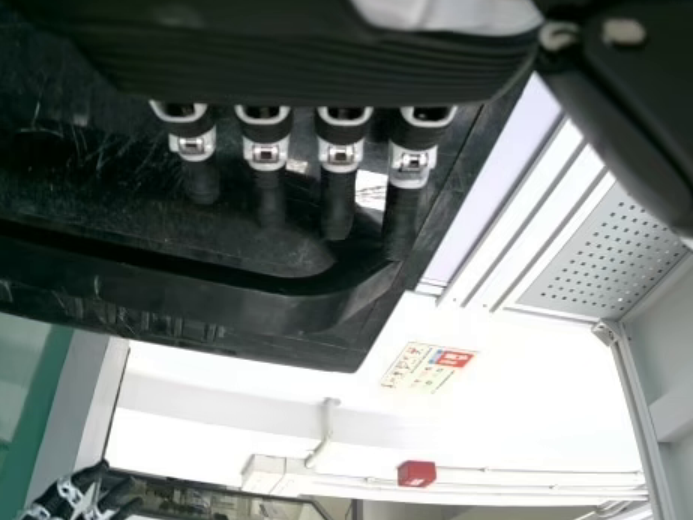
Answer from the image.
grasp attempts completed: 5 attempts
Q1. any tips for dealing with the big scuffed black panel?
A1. Approach slowly, avoid scraping the surface.

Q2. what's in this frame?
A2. A tilted view of a room with black and white gripper fingers near a scuffed dark panel, and a white wall with a printed sign, pipes and a red box behind.

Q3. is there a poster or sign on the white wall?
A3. Yes, a small printed sign with a red and blue patch is on the white wall.

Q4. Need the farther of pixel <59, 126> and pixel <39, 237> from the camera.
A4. Pixel <39, 237>

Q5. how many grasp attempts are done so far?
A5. 5 grasp attempts are done so far.

